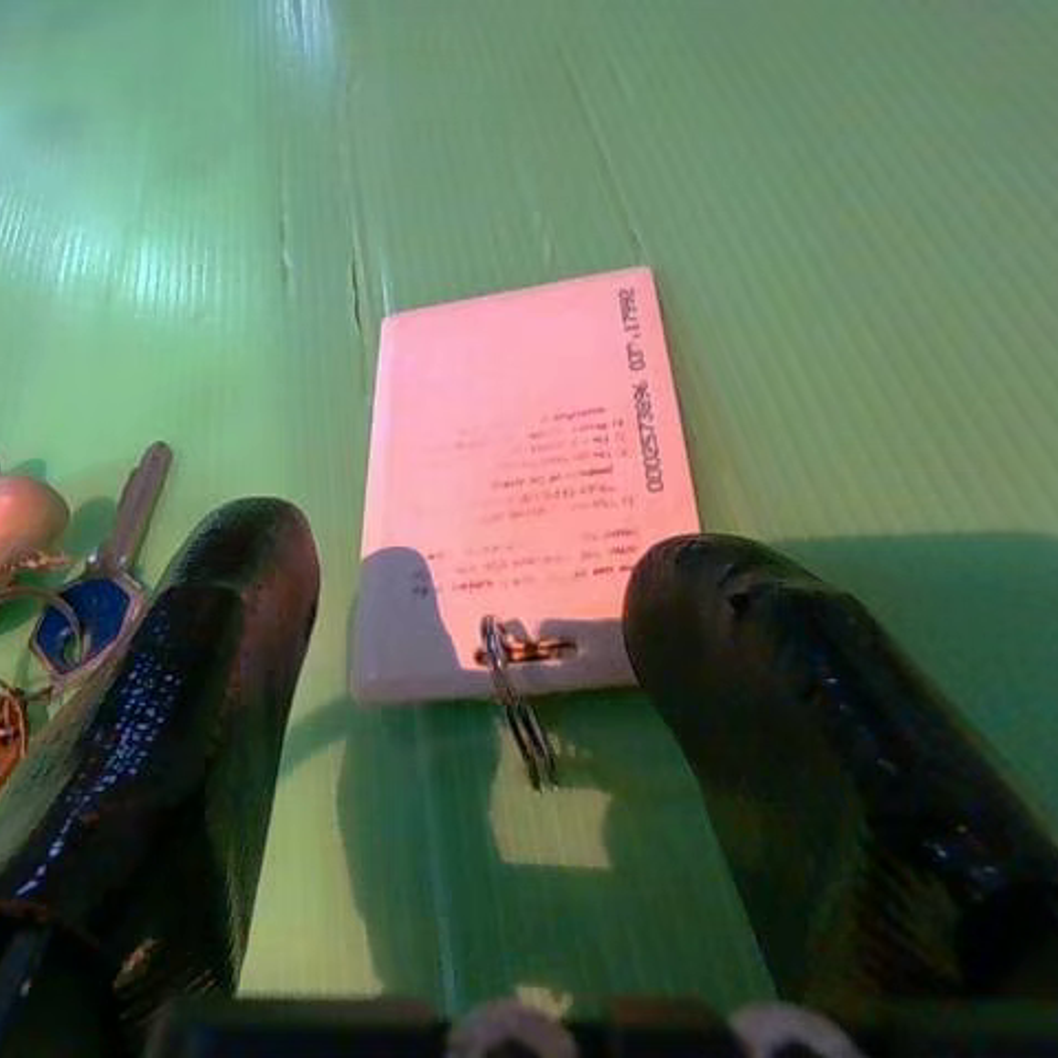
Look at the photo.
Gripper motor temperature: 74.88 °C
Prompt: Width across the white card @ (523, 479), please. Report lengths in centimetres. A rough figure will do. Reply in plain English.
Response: A gripper closing on the white card @ (523, 479) needs an opening of about 5 centimetres.

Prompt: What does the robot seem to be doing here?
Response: Reaching to grasp a card

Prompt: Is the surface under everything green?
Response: Yes

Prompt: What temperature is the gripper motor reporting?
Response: 74.88 °C

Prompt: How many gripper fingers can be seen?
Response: Two

